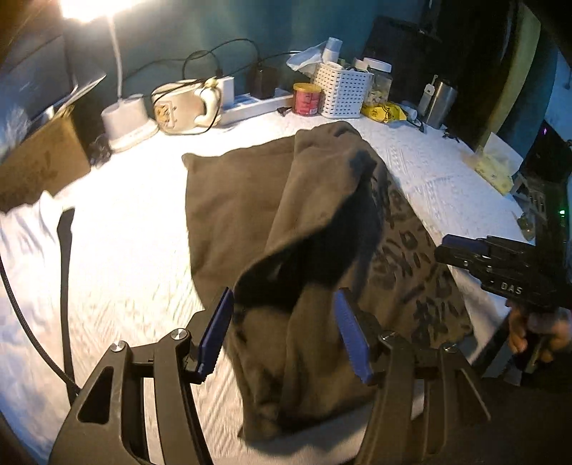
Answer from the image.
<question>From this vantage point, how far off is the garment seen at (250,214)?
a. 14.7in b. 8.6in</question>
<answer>b</answer>
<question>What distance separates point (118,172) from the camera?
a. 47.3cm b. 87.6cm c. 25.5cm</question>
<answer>c</answer>
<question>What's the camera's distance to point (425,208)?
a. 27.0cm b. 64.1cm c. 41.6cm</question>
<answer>a</answer>
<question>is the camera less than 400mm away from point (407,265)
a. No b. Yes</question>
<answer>b</answer>
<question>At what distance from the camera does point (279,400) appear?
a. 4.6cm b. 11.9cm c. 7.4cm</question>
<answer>b</answer>
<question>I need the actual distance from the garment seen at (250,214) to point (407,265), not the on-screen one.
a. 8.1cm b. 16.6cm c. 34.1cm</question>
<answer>b</answer>
